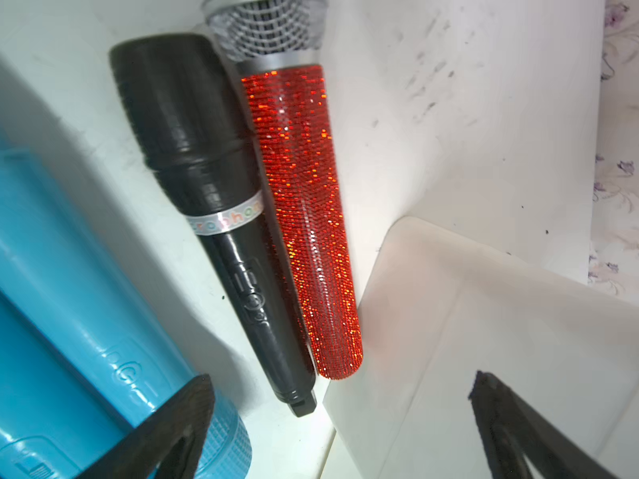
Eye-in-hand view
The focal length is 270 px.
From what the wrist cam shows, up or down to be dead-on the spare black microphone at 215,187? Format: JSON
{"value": "up"}
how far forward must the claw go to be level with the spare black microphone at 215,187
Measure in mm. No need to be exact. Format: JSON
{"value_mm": 45}
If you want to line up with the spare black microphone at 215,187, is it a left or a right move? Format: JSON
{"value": "left"}
